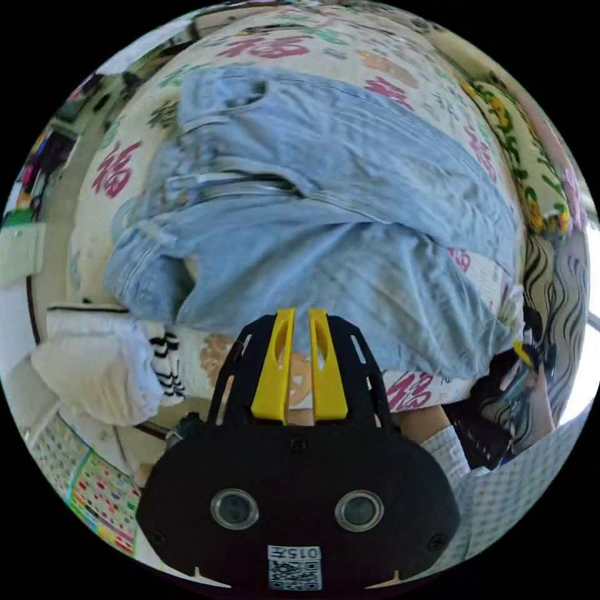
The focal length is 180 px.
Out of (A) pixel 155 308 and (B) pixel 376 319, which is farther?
(B) pixel 376 319

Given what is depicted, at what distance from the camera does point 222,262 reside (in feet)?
0.739

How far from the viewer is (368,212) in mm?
249

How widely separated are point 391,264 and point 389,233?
0.178 feet

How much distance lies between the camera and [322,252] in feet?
0.839

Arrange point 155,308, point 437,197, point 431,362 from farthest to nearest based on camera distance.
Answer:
1. point 431,362
2. point 437,197
3. point 155,308

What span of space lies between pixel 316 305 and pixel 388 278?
0.448 feet

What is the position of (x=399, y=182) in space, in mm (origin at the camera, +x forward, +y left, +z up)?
(243, -178, 225)

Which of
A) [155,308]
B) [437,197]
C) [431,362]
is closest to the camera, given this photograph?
[155,308]

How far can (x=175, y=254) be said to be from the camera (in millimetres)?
210

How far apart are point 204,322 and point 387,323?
1.025 ft

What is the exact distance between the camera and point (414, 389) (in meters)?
0.378

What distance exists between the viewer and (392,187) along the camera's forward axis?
24.3cm

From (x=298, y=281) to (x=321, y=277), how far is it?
3.7 cm

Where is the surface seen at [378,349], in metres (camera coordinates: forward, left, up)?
(0.316, -0.148, -0.085)

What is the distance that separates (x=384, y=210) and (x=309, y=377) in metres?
0.321

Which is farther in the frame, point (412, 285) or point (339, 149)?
point (412, 285)

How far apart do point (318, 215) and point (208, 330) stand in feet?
0.798

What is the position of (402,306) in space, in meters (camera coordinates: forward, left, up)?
(0.295, -0.187, -0.001)

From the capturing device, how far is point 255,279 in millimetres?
243

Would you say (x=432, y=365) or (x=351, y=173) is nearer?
(x=351, y=173)

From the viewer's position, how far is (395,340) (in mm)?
317

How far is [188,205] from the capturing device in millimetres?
198
